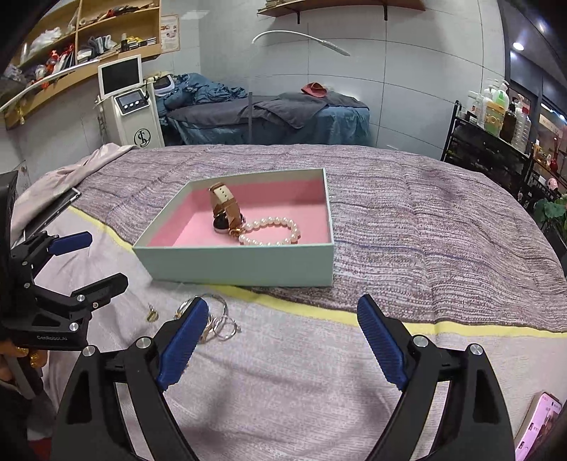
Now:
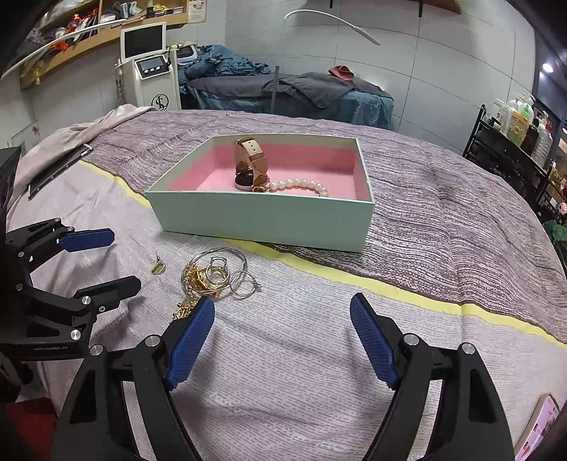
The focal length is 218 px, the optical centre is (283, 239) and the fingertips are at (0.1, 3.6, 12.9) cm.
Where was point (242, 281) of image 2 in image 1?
[224, 324]
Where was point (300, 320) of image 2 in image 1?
[276, 355]
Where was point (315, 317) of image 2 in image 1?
[290, 351]
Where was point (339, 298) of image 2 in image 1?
[310, 333]
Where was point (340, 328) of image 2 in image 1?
[312, 359]
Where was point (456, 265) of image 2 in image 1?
[431, 283]
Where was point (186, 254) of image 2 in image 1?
[174, 302]
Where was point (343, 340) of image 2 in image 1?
[315, 370]
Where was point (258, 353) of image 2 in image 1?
[242, 386]
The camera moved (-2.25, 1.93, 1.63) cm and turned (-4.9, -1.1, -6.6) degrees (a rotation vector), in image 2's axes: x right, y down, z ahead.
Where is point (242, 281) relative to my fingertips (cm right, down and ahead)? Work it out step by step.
Same point in image 1: (224, 324)
Lens distortion: too large to triangulate
Estimated depth ≈ 15.8 cm
Right of the camera ≈ -3.0 cm
Down from the camera ≈ 3.2 cm
Offset = (right, down, depth) − fingertips = (-3.0, 3.2, 15.8) − (0.1, 3.6, 12.9) = (-3.1, -0.4, 2.9) cm
If I closed now, would that point be between the fingertips? no
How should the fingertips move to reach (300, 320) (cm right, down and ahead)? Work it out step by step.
Same point in image 1: (276, 355)
Lens distortion: too large to triangulate
Estimated depth ≈ 13.4 cm
Right of the camera ≈ 1.1 cm
Down from the camera ≈ 5.3 cm
Offset = (right, down, depth) − fingertips = (1.1, 5.3, 13.4) − (0.1, 3.6, 12.9) = (1.0, 1.7, 0.5) cm
If I closed now, would that point be between the fingertips? maybe
